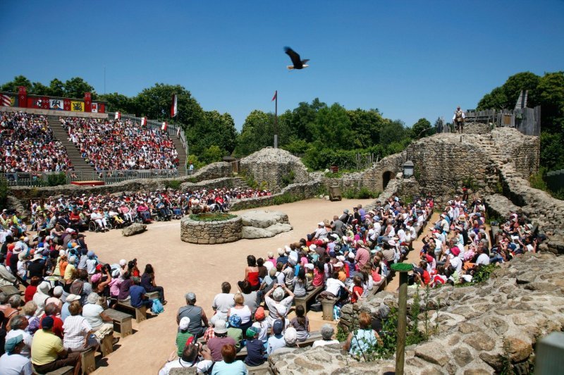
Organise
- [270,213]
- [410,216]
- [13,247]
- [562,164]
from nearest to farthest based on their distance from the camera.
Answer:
[13,247]
[410,216]
[270,213]
[562,164]

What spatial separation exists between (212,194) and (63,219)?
943 cm

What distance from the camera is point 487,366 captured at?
3.87 meters

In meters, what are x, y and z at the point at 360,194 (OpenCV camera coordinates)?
(5.61, 0.53, 26.53)

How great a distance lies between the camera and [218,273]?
1163 cm

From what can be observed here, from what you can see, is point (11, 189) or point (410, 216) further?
point (11, 189)

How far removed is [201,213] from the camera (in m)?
16.3

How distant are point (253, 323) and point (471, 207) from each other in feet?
47.0

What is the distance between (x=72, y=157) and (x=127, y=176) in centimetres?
647

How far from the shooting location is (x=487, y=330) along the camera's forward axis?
4242 millimetres

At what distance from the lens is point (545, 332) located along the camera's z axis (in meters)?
4.14

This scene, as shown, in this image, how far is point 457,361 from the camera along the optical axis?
153 inches

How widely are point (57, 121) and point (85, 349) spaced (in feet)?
106

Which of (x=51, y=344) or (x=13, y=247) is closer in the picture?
(x=51, y=344)

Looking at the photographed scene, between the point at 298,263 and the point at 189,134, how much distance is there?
43402mm

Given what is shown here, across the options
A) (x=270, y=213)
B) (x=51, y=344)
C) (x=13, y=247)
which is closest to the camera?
(x=51, y=344)

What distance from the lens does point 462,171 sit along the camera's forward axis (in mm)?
19109

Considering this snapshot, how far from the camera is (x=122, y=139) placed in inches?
1235

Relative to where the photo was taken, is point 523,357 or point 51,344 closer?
point 523,357

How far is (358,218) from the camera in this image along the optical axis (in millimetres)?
14820

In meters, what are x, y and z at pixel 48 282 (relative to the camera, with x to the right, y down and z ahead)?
(-4.76, 1.93, 7.57)

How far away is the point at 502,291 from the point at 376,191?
863 inches

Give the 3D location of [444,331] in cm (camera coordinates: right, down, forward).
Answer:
(198, 176, 453)
